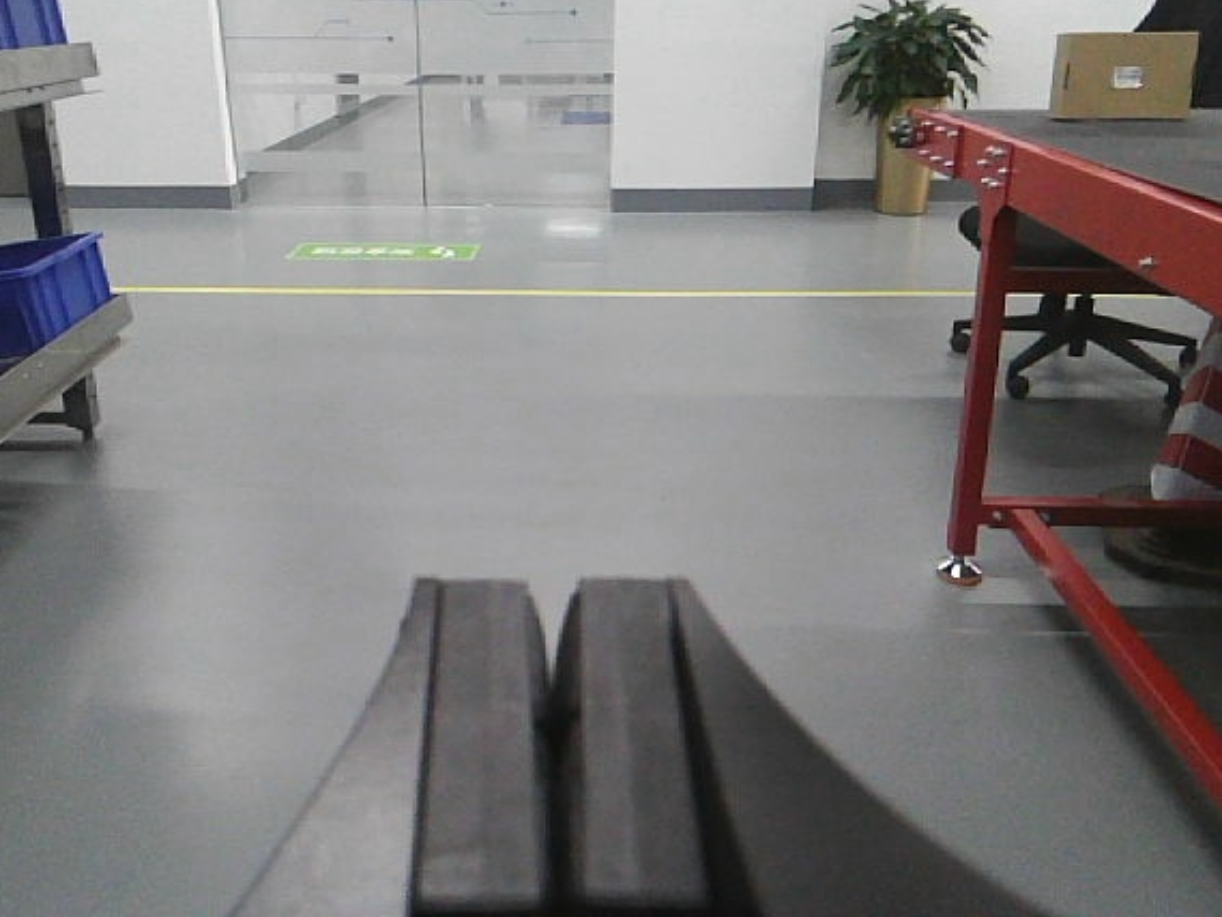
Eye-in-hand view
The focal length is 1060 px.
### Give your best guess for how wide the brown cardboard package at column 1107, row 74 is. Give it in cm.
About 14.9 cm

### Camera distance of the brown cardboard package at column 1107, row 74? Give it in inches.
About 76.5 in

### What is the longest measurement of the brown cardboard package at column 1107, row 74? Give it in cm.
About 25.6 cm

